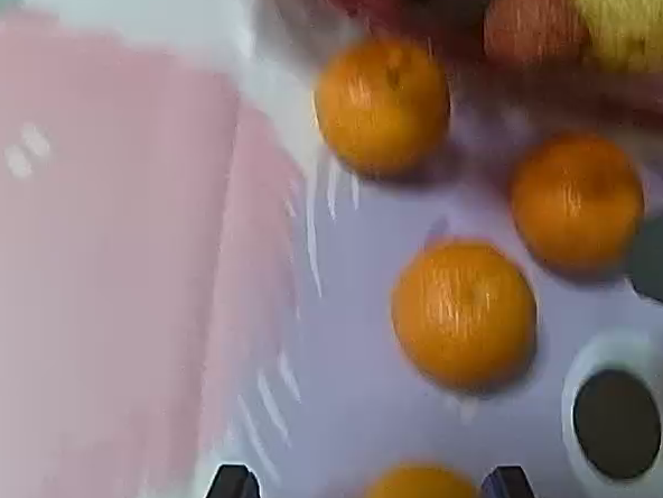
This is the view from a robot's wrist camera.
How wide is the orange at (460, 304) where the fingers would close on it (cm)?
Looks like 3.9 centimetres.

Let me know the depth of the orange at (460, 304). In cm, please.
17.6 centimetres, roughly.

